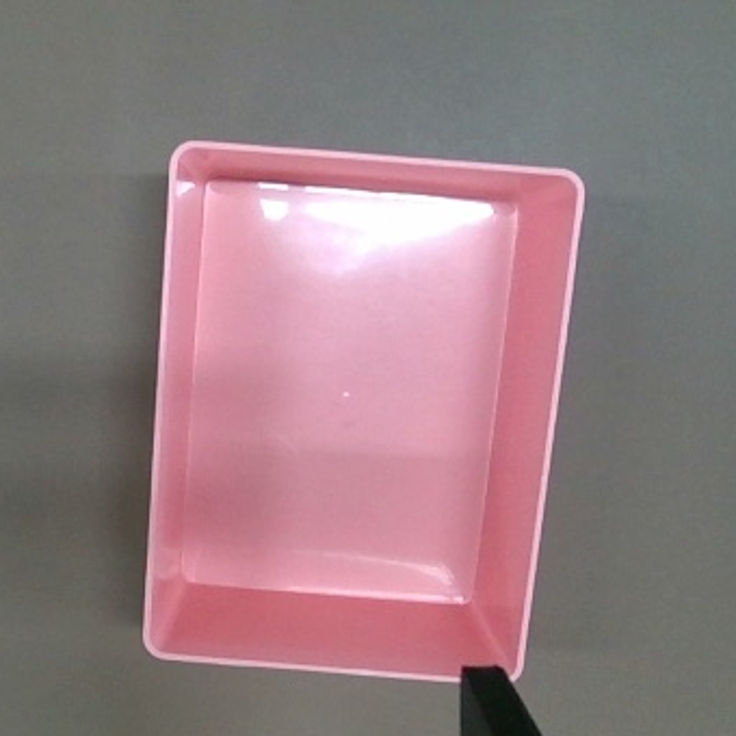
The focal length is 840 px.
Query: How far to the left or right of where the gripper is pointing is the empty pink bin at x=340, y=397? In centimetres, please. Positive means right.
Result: 6.7
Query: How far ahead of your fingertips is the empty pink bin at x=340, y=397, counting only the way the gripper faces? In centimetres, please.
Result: 44.3
